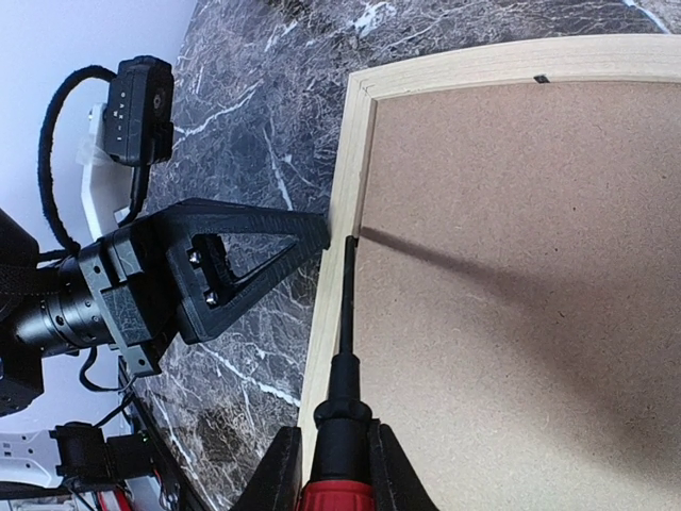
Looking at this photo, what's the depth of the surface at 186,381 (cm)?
roughly 34.4 cm

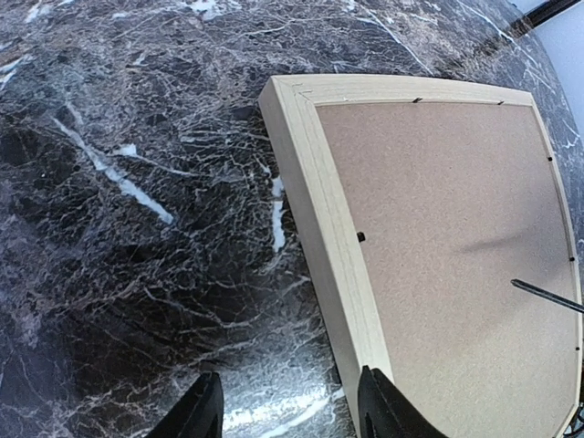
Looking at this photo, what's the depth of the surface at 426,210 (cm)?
roughly 17.4 cm

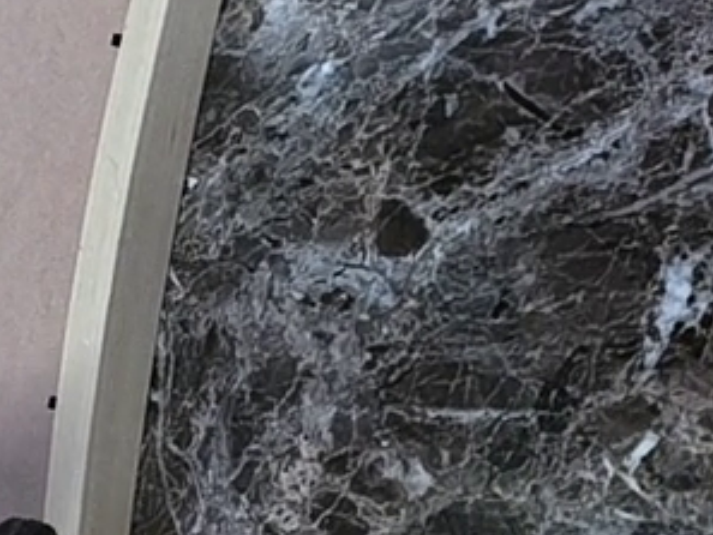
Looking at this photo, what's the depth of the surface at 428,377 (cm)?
roughly 22.0 cm

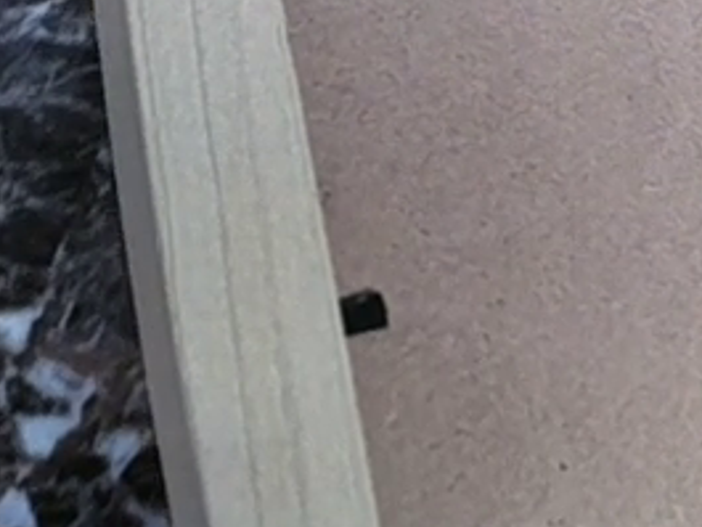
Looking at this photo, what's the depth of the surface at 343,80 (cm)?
roughly 12.6 cm

